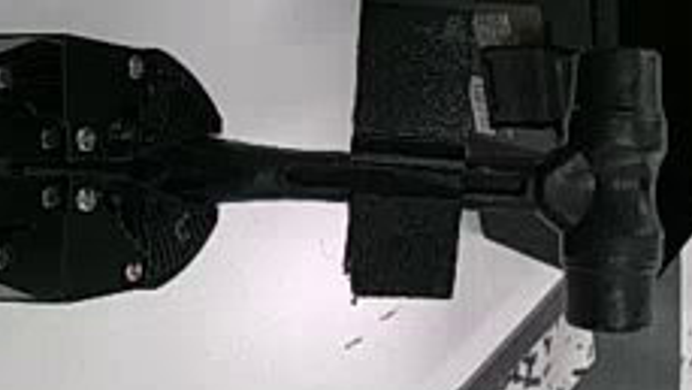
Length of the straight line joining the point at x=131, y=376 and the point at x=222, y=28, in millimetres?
Looks like 199 mm.
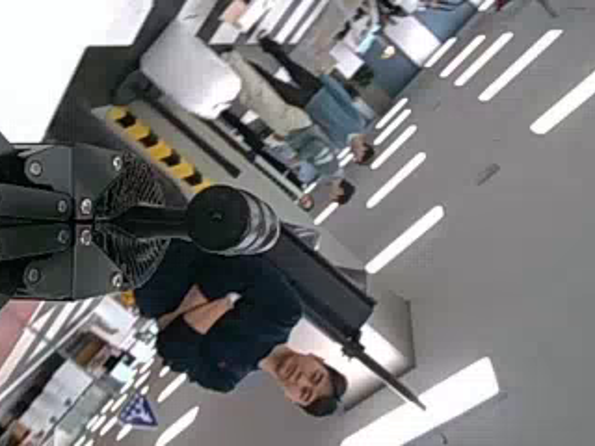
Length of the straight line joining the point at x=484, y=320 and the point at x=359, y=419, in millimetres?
Looks like 1128 mm.
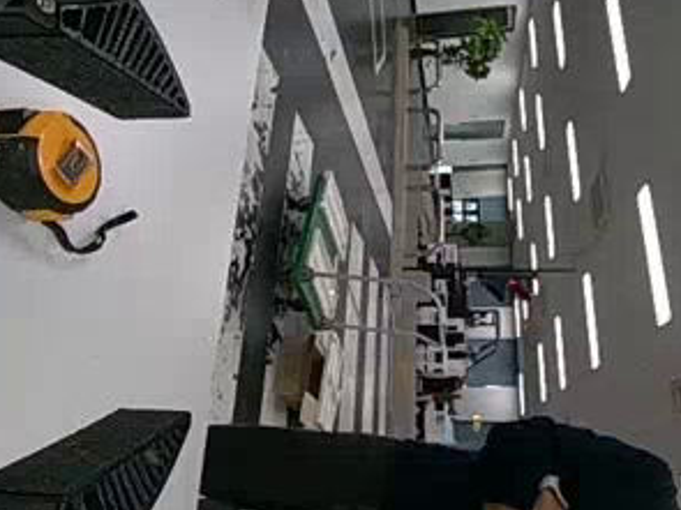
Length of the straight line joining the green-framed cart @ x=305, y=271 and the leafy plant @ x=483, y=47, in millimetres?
Looks like 7218 mm.
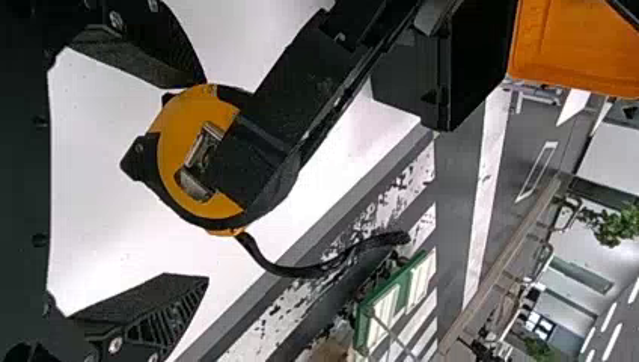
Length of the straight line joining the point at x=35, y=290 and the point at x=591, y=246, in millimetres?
Looks like 12231 mm.
